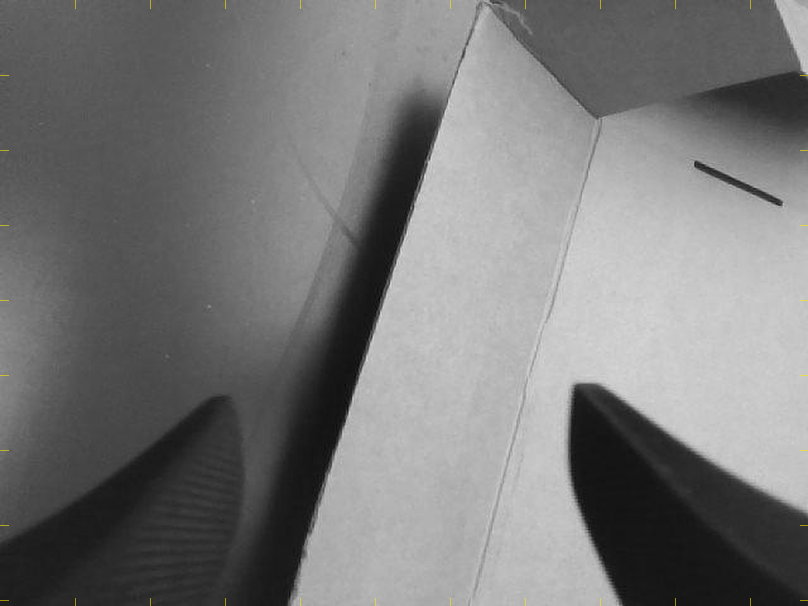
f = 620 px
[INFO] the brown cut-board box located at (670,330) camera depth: 32.1 centimeters
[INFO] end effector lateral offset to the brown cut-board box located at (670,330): 13.9 centimeters to the right
